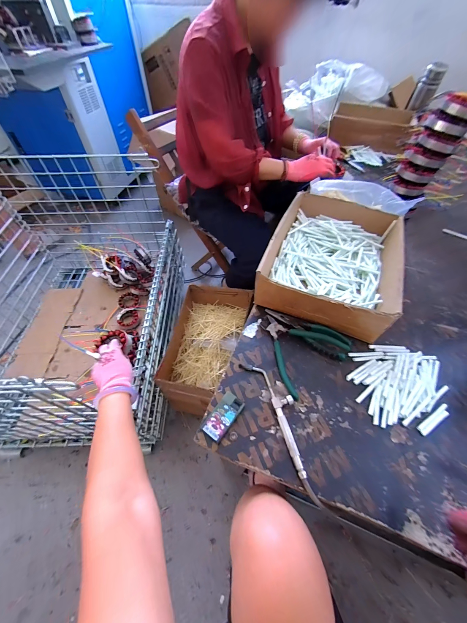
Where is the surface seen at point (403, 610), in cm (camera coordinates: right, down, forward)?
(43.4, 76.4, 61.4)

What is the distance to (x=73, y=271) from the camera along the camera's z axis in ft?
3.824

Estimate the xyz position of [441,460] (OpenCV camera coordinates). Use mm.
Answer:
(292, 209, 338)

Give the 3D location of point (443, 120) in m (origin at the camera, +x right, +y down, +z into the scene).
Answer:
(0.468, -0.425, 0.535)

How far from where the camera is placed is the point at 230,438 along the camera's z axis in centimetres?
34.9

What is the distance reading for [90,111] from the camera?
4.154 feet

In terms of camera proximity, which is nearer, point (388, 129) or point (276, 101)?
point (276, 101)

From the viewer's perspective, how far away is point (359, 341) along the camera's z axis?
446mm

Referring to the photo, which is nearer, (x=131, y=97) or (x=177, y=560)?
(x=177, y=560)

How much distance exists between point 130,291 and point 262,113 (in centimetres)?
81.3

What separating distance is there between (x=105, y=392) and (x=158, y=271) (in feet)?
1.560

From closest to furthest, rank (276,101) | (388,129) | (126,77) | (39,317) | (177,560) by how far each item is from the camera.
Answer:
(177,560)
(276,101)
(388,129)
(39,317)
(126,77)

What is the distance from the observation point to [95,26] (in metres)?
1.060

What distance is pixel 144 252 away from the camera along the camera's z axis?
1.032 metres

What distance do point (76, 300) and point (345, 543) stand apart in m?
1.291

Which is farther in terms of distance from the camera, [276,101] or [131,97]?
[131,97]

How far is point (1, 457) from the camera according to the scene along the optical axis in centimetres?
81.6

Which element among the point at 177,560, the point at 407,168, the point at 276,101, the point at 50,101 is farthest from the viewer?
the point at 50,101

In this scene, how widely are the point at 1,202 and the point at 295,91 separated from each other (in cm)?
140.1

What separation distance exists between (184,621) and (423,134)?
133.6cm

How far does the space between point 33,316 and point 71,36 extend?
1198mm

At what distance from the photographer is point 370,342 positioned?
44.2cm

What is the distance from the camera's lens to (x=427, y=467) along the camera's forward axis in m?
0.332
